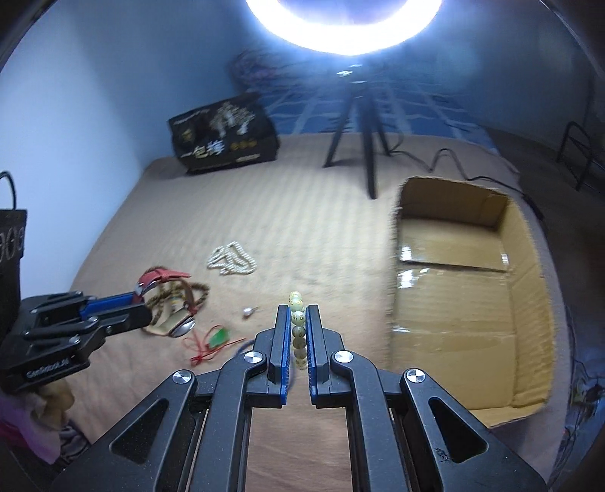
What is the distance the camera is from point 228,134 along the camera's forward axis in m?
0.426

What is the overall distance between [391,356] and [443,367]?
56mm

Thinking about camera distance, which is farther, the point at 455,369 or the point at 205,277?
the point at 205,277

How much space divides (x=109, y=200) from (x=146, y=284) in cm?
57.4

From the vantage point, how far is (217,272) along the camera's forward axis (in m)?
0.308

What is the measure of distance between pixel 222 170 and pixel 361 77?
0.352m

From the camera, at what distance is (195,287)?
29.8 centimetres

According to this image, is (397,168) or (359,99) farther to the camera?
(397,168)

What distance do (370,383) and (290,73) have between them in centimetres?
116.1

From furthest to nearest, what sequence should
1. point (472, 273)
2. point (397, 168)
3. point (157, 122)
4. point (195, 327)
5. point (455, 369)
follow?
point (157, 122) → point (397, 168) → point (195, 327) → point (472, 273) → point (455, 369)

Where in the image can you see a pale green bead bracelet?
(298,329)

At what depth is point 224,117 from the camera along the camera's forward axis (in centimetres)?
40.0

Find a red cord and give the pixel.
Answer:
[215, 341]

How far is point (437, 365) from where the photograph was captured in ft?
0.573

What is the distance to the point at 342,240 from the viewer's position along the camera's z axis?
0.298 m

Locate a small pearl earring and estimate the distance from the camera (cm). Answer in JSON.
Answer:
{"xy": [247, 313], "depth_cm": 25.8}

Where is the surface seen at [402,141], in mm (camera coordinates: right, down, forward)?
(223, -235, 423)

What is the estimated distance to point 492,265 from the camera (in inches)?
8.42

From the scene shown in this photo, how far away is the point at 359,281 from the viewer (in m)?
0.256

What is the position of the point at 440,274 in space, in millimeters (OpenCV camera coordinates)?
(163, 26, 230)
